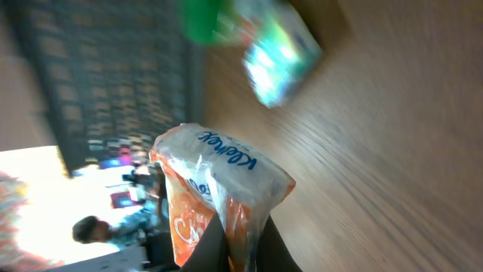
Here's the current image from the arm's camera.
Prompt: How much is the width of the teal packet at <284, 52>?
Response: ~7.6 centimetres.

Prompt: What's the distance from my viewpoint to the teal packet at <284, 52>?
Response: ~19.7 centimetres.

